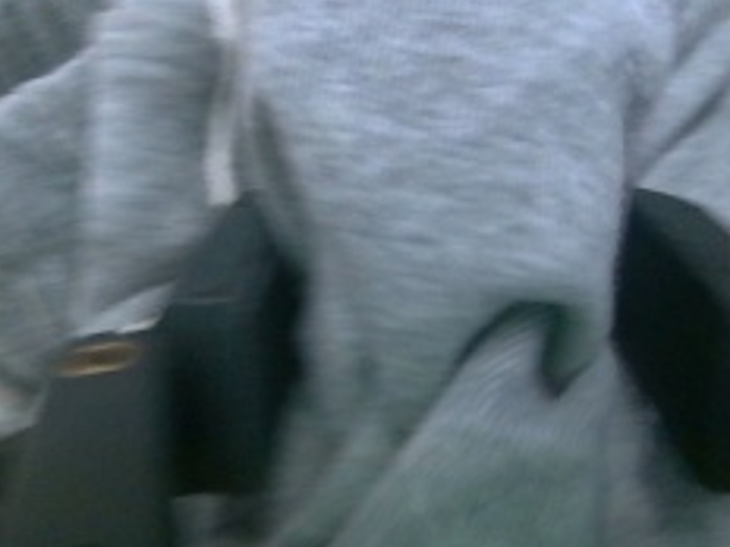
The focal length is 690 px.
In this image, the depth of the spot at pixel (272, 253) is roughly 9.2 centimetres.
In camera coordinates, the spot at pixel (555, 284) has a depth of 8.4 centimetres.
The estimated depth of the spot at pixel (426, 212) from the camera is 8.5 centimetres.
The spot at pixel (423, 350) appears at a camera distance of 8.6 centimetres.
The distance from the camera to the spot at pixel (451, 124) is 8.8 centimetres.
